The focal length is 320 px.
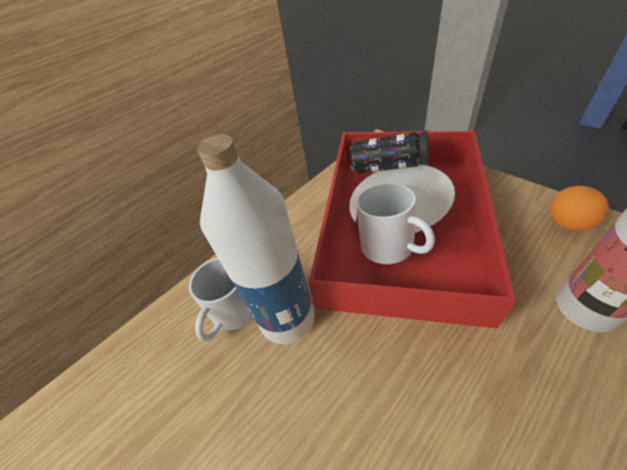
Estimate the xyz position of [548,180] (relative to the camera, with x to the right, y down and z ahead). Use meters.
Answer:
(1.160, -0.269, 1.580)

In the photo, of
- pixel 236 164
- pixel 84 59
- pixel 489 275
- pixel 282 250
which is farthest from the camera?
pixel 84 59

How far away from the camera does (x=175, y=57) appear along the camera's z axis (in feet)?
2.268

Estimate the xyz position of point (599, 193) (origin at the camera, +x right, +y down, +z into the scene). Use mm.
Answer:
(442, -64, 495)

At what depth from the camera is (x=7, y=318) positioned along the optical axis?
27.06 inches

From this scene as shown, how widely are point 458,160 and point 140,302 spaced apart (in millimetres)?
911

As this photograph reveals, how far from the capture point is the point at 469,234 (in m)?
0.554

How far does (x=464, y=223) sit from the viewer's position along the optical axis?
571 millimetres

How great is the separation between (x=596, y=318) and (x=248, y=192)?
0.460m

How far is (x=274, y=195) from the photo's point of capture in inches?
12.40

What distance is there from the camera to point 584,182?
154.0 cm

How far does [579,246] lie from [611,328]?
5.81 inches

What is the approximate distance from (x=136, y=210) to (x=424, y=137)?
676 mm

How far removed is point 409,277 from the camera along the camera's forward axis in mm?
513

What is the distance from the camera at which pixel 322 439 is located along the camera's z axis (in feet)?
1.266

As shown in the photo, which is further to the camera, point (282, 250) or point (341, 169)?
point (341, 169)

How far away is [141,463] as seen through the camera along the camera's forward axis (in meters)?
0.394

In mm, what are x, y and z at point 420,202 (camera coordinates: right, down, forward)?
(190, -58, 567)

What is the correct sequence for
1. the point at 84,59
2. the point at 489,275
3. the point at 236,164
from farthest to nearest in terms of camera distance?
the point at 84,59 → the point at 489,275 → the point at 236,164

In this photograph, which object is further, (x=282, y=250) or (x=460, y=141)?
(x=460, y=141)

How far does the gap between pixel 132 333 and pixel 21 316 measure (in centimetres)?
40.1

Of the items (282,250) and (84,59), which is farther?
(84,59)

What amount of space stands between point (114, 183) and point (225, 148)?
593 millimetres
